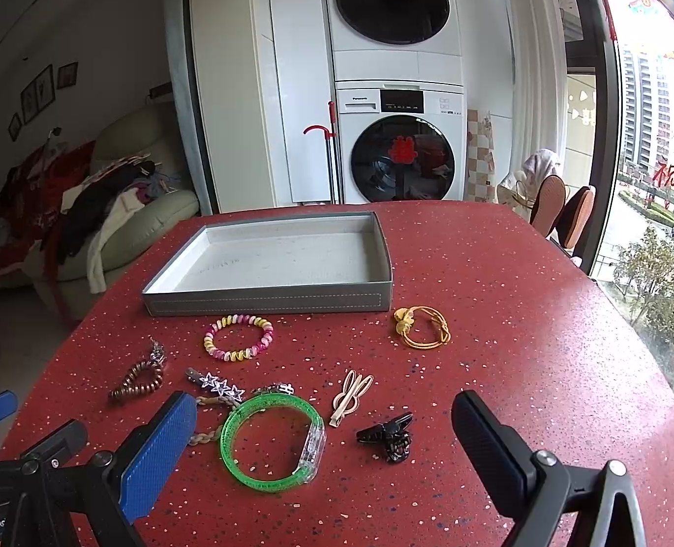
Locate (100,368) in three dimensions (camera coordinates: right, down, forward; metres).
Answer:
(-0.270, 0.100, 0.254)

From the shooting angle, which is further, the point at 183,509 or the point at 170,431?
the point at 183,509

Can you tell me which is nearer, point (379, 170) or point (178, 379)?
point (178, 379)

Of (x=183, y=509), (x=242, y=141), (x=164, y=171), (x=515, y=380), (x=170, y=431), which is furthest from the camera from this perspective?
(x=164, y=171)

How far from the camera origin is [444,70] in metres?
1.084

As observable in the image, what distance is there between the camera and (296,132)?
1.349 m

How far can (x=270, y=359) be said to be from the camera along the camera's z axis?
0.863ft

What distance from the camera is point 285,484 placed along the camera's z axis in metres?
0.151

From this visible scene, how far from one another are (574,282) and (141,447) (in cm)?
48.7

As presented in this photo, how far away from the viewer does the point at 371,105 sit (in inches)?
47.99

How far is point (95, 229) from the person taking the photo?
94.9 cm

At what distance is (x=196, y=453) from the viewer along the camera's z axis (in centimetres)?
17.7

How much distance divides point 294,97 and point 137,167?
0.798m

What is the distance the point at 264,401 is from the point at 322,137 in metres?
1.372

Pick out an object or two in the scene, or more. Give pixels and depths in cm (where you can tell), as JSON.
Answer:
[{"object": "grey tray", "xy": [266, 301], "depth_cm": 30.8}, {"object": "green bangle", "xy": [271, 446]}, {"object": "beige clip", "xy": [350, 397], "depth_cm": 21.8}]

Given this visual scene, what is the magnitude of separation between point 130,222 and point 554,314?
127.3 centimetres

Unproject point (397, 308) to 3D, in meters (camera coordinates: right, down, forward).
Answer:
(0.065, 0.036, 0.317)

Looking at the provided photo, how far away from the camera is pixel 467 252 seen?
42.2cm
